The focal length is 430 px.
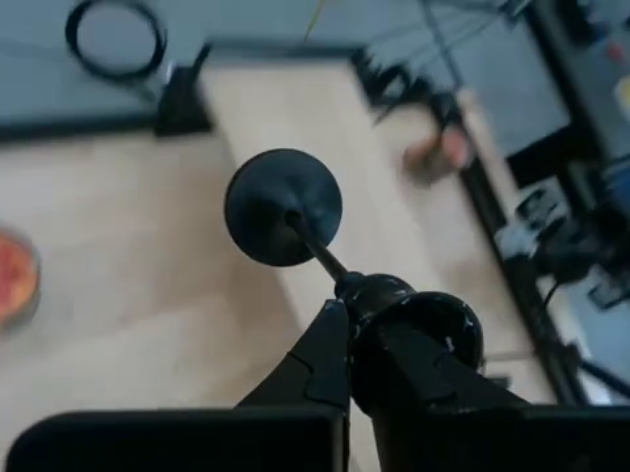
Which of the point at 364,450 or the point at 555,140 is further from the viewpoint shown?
the point at 555,140

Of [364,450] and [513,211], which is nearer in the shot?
[364,450]

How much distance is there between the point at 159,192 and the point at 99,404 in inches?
9.19

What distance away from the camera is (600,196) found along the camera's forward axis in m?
0.976

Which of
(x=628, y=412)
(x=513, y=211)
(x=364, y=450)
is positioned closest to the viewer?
(x=628, y=412)

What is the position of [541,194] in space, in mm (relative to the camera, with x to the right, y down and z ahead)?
(331, -60, 624)

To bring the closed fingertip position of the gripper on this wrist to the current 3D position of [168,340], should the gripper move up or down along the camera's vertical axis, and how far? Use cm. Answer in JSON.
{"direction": "down", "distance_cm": 9.1}

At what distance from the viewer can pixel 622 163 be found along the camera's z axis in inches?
39.24

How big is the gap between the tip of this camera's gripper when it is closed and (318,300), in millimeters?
279

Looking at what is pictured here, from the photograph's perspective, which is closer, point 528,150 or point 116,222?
point 116,222

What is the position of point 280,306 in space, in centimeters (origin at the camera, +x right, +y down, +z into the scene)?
(-4.4, 8.8, 53.1)

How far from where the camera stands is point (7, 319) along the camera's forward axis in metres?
0.326

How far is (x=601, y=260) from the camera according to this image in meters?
0.567

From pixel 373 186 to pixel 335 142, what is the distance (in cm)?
6.4

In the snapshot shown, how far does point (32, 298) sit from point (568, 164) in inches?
43.19

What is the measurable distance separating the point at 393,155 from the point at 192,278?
1.367ft

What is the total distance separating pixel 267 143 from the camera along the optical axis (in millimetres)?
408

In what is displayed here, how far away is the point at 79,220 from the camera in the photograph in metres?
0.432

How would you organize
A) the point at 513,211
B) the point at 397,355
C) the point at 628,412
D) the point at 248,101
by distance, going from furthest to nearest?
the point at 513,211 → the point at 248,101 → the point at 397,355 → the point at 628,412

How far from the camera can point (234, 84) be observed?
16.02 inches

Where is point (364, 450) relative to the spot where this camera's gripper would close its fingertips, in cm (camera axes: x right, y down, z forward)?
(3.5, 16.8, 25.9)

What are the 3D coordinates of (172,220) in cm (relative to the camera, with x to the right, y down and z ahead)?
(-16.5, -1.7, 48.9)

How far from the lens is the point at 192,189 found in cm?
51.6

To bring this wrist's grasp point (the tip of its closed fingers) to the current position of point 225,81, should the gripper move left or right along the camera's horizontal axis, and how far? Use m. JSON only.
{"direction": "left", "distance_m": 0.094}

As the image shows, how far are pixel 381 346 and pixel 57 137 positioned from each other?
1.563ft

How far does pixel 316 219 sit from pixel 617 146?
101.6 centimetres

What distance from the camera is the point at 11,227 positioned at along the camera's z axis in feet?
1.305
